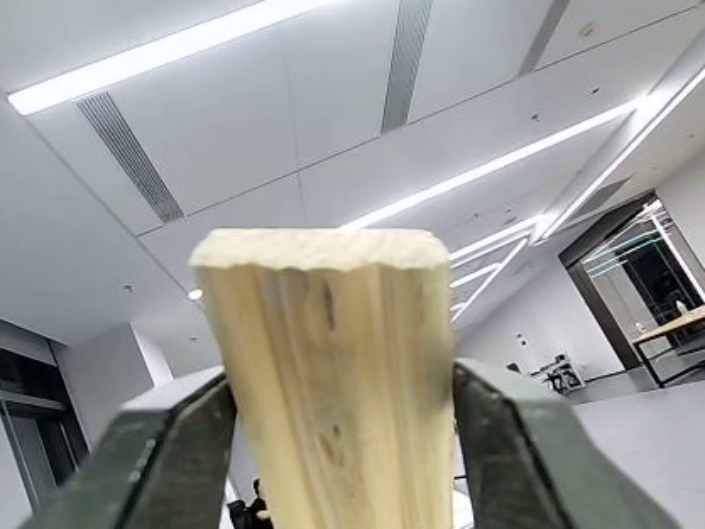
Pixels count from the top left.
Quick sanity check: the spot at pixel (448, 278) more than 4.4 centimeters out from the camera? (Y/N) Y.
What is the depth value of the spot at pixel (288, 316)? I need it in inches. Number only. 3.4
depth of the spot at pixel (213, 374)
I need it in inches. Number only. 3.6
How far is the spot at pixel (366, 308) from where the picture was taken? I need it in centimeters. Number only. 8.5
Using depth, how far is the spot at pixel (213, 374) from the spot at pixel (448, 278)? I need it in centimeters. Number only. 4.6
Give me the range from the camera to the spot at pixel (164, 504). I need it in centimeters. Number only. 6.8
